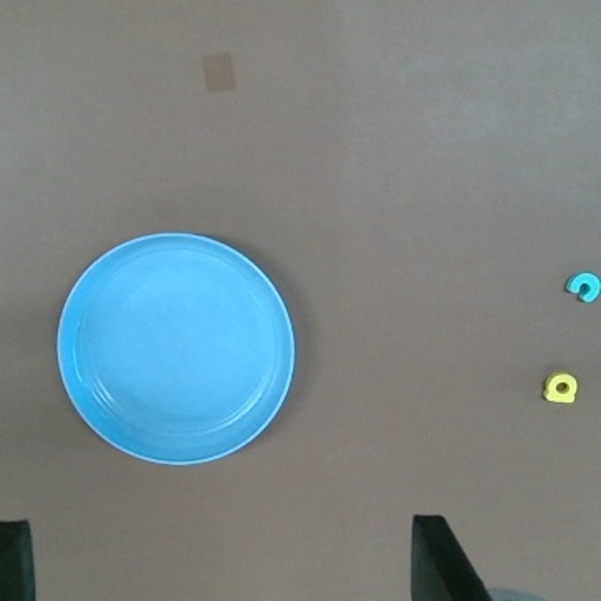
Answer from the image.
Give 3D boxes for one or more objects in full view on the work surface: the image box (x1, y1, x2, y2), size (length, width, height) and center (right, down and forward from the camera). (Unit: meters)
1. blue plate: [58, 233, 295, 465], [0.195, 0.194, 0.020], [-0.105, 0.042, 0.546] m

